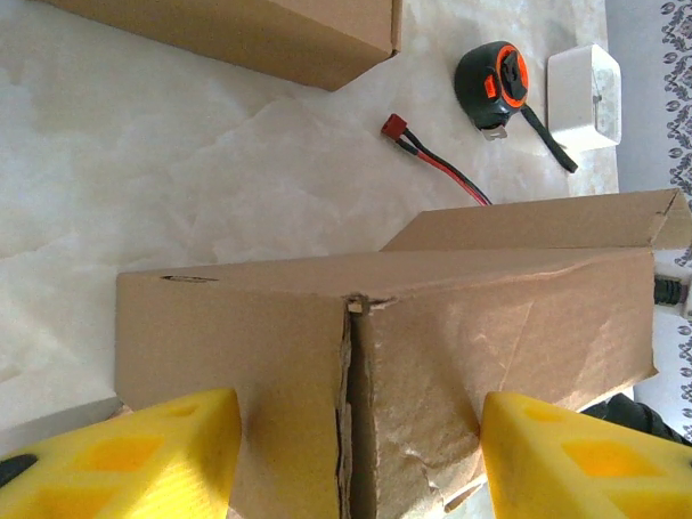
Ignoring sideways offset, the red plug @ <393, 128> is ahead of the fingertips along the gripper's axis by 0.22 metres.
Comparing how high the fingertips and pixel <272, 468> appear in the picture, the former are higher.
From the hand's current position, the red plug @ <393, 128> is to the right.
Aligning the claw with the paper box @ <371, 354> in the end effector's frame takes 0.00 metres to the right and 0.02 metres up.
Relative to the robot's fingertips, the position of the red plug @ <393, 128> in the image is higher.
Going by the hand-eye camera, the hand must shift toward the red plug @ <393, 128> up.
